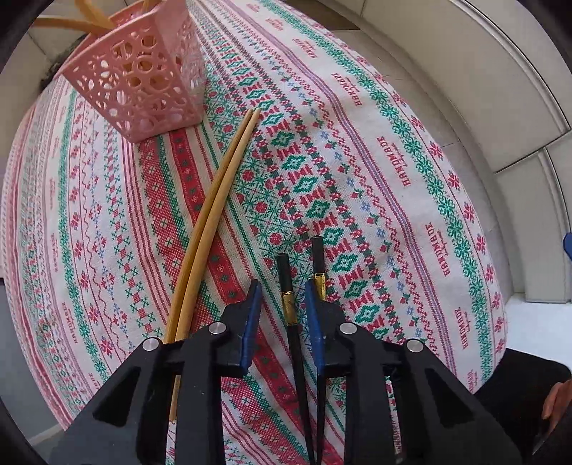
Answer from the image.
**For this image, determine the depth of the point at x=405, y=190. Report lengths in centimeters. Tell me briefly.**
It's about 14.4 cm away.

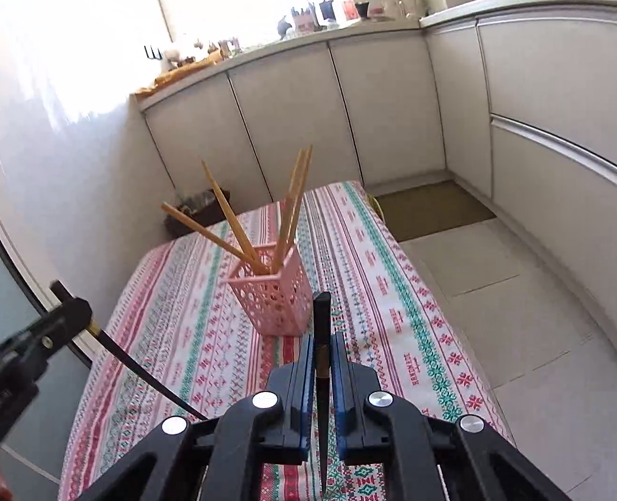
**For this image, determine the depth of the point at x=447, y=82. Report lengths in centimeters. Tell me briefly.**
It's about 91.7 cm away.

